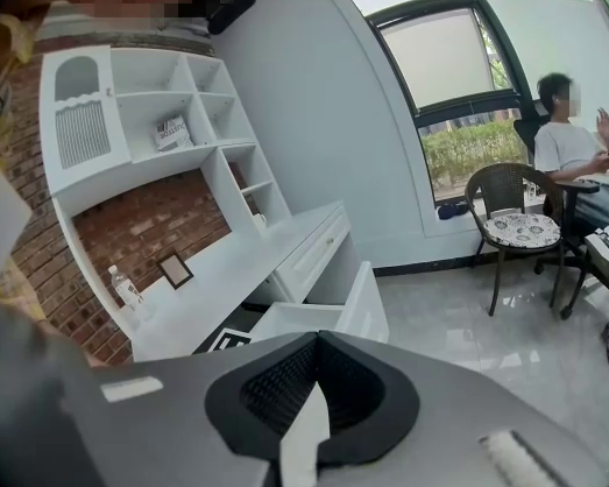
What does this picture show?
It shows a room seen from a gripper's camera, with a white desk and shelf unit on the left and a person sitting near a window on the right.
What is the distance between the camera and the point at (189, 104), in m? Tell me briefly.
I'd say 0.679 m.
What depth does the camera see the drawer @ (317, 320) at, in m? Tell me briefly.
It's roughly 0.420 m from the lens.
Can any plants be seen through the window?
Yes, green bushes.
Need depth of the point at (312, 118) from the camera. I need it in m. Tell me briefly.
That's 1.001 m.
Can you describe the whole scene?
A white desk with shelves above it stands against a brick-patterned wall, with a few items on it and a drawer pulled open. To the right, a person in a white shirt sits near a window with greenery outside, beside a dark woven chair with a patterned cushion. Part of a grey and black gripper fills the bottom of the view.
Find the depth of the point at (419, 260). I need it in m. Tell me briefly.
Depth: 1.106 m.
